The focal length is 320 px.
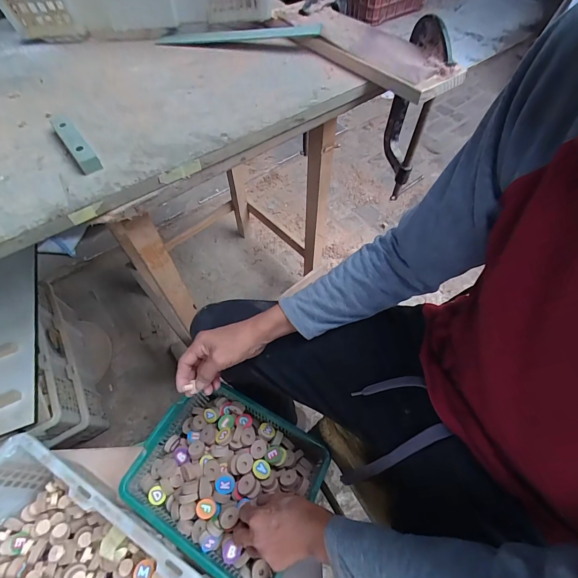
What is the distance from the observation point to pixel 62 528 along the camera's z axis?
494mm

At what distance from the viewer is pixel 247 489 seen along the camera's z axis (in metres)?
0.533

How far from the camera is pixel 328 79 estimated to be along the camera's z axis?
47.3 centimetres

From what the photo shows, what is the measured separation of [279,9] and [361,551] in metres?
0.813

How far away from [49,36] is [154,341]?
809 mm

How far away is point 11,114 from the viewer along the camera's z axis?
0.424m

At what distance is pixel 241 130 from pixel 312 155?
328 millimetres

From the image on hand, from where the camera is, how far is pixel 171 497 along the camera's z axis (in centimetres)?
54.3

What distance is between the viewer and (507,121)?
0.241 meters

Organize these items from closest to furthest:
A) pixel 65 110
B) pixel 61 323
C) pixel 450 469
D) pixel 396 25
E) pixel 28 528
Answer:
pixel 450 469 < pixel 65 110 < pixel 28 528 < pixel 61 323 < pixel 396 25

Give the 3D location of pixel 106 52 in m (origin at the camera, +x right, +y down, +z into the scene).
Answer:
(-0.298, -0.387, 0.527)

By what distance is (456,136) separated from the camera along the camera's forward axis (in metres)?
1.640

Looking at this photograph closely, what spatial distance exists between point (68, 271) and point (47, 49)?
0.845m

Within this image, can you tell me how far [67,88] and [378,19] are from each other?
7.794 ft

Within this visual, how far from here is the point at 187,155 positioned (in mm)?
379

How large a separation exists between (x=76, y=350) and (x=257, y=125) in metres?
0.888

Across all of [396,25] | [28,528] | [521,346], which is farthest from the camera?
[396,25]

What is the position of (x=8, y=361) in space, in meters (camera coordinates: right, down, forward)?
(-0.630, 0.163, 0.723)

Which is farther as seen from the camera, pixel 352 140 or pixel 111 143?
pixel 352 140

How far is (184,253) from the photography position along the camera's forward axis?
49.48 inches

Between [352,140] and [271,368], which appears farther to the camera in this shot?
[352,140]

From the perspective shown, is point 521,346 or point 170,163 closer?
point 521,346

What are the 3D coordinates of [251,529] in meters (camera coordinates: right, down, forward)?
(-0.050, 0.323, 0.433)
